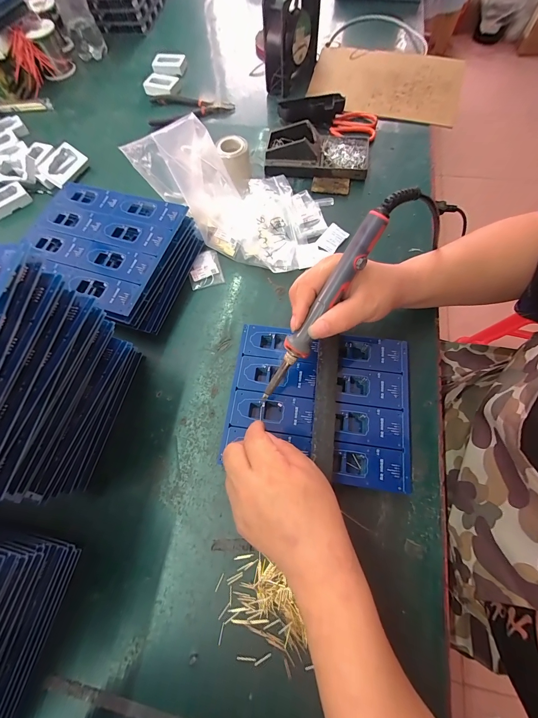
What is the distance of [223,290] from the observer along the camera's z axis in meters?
0.396

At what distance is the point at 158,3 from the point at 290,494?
1.096m

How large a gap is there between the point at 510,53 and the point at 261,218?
92.67 inches

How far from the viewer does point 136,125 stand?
52.9 cm

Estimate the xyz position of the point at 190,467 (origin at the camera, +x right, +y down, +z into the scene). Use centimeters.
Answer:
(-8.6, 11.9, 31.7)

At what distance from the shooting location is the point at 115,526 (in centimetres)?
29.9

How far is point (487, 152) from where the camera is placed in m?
1.362

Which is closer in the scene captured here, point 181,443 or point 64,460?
point 64,460

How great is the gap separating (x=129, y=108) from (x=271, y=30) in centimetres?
28.7

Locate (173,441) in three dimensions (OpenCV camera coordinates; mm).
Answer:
(-108, 93, 327)

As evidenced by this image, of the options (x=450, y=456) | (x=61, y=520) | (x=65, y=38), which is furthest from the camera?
(x=65, y=38)

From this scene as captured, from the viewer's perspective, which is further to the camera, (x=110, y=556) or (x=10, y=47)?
(x=10, y=47)

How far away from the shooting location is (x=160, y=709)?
0.819ft

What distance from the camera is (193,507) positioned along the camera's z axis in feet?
0.993

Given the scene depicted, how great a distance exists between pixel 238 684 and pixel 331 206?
0.559 meters

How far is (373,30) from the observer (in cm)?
63.6

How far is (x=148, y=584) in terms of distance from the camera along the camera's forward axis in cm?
28.1

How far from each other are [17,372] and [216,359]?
19.4 cm

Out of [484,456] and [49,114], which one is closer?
[484,456]

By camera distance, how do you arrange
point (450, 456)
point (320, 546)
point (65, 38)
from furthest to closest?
point (65, 38), point (450, 456), point (320, 546)

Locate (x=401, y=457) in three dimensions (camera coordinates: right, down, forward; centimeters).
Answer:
(13.4, 10.0, 29.3)

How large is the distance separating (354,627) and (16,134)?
0.853 metres

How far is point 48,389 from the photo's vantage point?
0.223 metres
